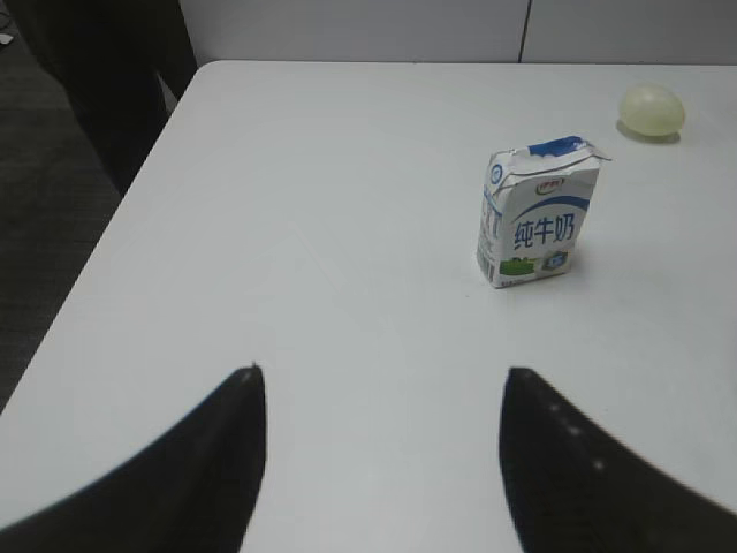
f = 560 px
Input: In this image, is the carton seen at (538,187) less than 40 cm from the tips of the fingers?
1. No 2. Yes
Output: 2.
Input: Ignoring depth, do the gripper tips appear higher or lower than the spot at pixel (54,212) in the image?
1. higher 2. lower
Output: 2.
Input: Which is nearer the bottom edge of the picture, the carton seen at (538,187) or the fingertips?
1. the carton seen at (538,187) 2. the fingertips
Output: 2.
